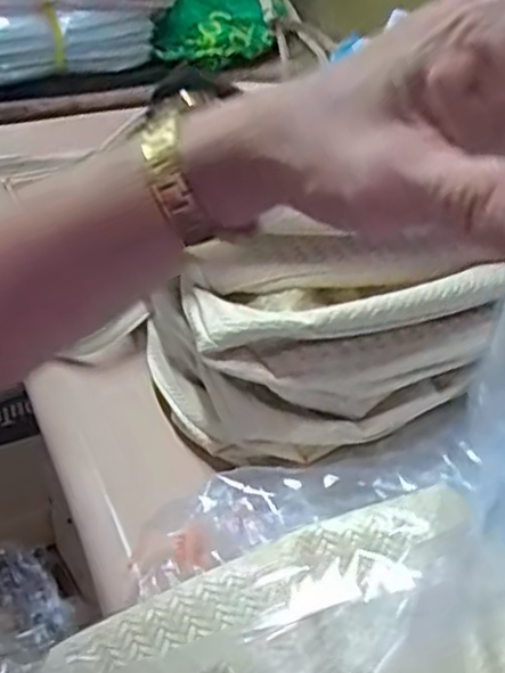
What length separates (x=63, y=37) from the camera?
1.297 m

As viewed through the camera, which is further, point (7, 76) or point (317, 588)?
point (7, 76)

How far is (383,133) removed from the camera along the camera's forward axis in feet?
0.666

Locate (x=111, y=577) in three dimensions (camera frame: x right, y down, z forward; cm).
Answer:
(-11.2, 19.2, 61.5)

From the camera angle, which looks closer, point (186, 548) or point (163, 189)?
point (163, 189)

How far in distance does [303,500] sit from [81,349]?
24.8cm

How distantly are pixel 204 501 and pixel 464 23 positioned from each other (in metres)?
0.354

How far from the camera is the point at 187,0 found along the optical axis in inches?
57.29

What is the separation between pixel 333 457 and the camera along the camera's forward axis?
0.592 m

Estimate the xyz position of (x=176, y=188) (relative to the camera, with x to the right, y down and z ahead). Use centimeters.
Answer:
(-2.5, -4.8, 26.2)

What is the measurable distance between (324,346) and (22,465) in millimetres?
495

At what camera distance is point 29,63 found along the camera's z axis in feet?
4.225

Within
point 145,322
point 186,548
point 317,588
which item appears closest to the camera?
point 317,588

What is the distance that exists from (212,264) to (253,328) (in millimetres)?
83

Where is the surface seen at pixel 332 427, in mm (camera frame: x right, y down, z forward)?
(57, 66, 568)

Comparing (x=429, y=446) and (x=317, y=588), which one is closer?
(x=317, y=588)

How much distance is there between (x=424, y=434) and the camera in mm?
592

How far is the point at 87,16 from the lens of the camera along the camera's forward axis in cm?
131.8

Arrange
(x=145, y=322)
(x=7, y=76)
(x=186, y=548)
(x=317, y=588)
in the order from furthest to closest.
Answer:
(x=7, y=76) → (x=145, y=322) → (x=186, y=548) → (x=317, y=588)

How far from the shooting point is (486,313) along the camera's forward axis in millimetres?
605

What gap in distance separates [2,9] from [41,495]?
0.758 meters

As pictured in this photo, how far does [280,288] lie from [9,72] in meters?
0.892

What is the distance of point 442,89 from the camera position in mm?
210
